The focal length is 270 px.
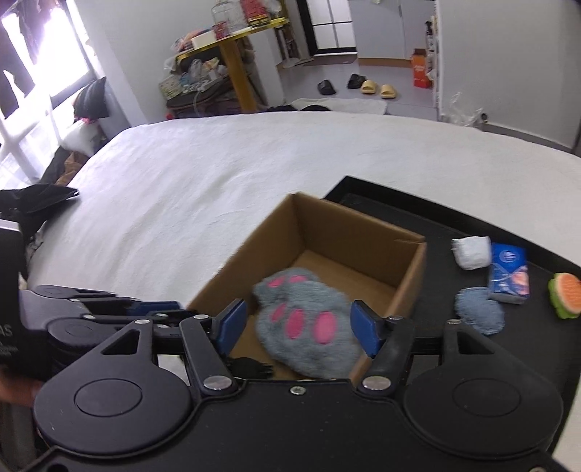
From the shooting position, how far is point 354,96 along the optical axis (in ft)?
5.581

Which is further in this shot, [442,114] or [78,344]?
[442,114]

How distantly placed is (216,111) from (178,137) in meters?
0.680

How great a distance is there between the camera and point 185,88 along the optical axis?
1.324 metres

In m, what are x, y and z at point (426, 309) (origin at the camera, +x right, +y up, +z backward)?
(0.143, -0.078, -0.272)

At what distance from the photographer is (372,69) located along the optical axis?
2041 mm

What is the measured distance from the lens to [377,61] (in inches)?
82.43

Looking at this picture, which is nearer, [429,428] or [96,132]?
[429,428]

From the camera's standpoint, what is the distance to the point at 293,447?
38 mm

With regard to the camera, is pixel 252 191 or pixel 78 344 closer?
pixel 78 344

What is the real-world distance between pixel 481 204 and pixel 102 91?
223.0cm

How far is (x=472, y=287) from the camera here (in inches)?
10.68

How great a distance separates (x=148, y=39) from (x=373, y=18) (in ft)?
6.132

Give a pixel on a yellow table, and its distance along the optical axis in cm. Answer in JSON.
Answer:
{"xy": [232, 47], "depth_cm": 93.1}

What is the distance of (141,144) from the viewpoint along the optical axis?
841 millimetres

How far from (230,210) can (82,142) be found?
7.251ft

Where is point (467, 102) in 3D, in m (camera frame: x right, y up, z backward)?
(0.877, 0.714, -1.063)

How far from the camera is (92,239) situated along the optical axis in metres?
0.535
